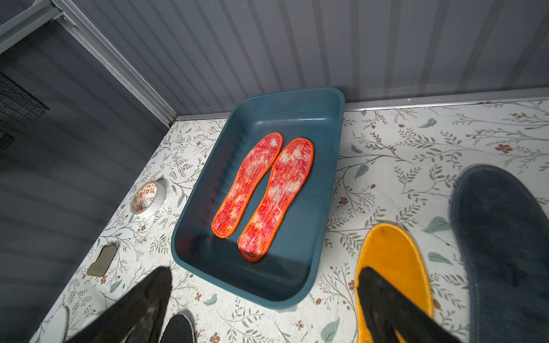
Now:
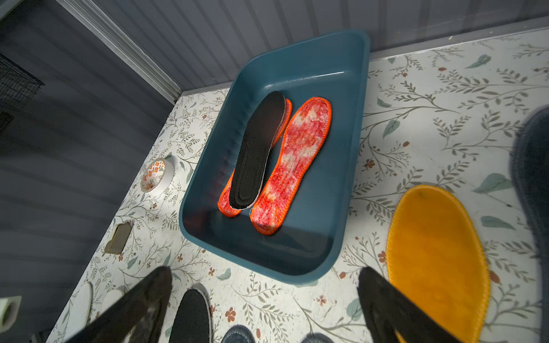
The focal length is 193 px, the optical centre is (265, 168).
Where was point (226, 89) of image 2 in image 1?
[221, 120]
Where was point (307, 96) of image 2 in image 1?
[294, 136]
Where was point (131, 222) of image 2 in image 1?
[117, 243]
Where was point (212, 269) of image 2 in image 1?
[198, 294]
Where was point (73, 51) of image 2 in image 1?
[77, 75]
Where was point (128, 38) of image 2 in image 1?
[131, 66]
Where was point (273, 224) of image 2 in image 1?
[258, 251]
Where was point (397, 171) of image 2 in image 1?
[365, 209]
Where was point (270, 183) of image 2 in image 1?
[258, 213]
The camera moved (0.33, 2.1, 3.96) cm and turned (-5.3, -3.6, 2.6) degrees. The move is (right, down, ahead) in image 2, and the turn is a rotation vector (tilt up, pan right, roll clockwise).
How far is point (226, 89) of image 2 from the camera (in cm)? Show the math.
In image 1: (221, 120)
Lens distortion: small, but non-square pixels can throw off triangulation
Estimated depth ≈ 53.1 cm
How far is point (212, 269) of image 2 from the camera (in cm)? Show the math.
In image 1: (198, 294)
Lens distortion: small, but non-square pixels can throw off triangulation
Estimated depth ≈ 31.8 cm
